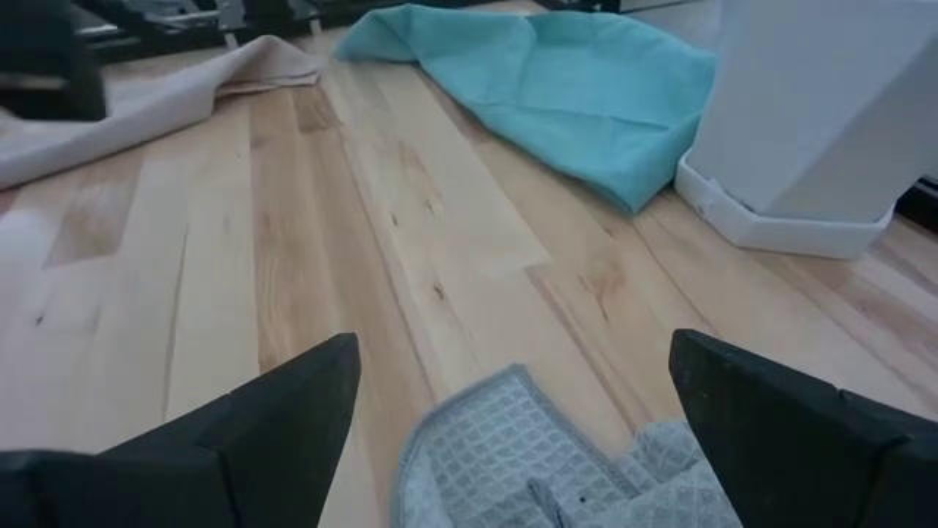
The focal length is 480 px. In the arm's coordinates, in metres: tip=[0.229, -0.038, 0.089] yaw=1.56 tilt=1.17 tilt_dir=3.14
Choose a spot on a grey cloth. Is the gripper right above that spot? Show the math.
Grey cloth: pixel (512, 455)
Going straight down, the gripper lands at: (502, 503)
Offset right in the image ≈ 0.005 m
Offset up in the image ≈ 0.019 m
Image right, in the arm's axes = (cos(yaw), sin(yaw)) = (cos(1.56), sin(1.56)) = (0.011, 1.000)
Image up, in the arm's axes = (-sin(yaw), cos(yaw)) = (-1.000, 0.011)
Move = offset right · image right + offset up · image up = 0.005 · (0.011, 1.000) + 0.019 · (-1.000, 0.011) = (-0.019, 0.005) m
Goal = tip + move = (0.229, -0.038) + (-0.019, 0.005) = (0.210, -0.033) m
Distance to move = √((-0.019)² + 0.005²) = 0.01965 m
Lined up (within 0.02 m)? 0.01965 < 0.02, so yes
